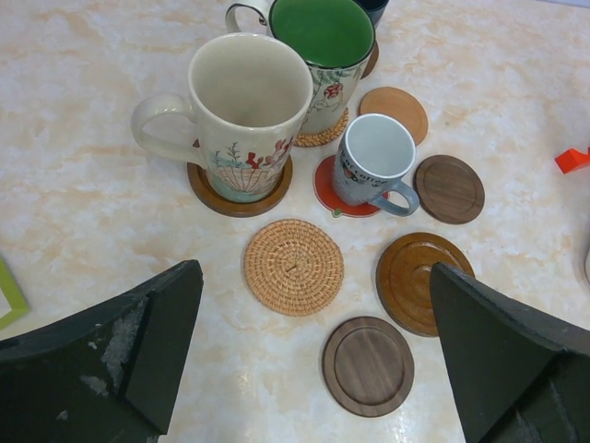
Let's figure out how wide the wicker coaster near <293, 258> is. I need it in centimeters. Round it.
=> about 10 cm
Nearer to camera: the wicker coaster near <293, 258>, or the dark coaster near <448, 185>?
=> the wicker coaster
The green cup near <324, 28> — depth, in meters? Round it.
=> about 0.40 m
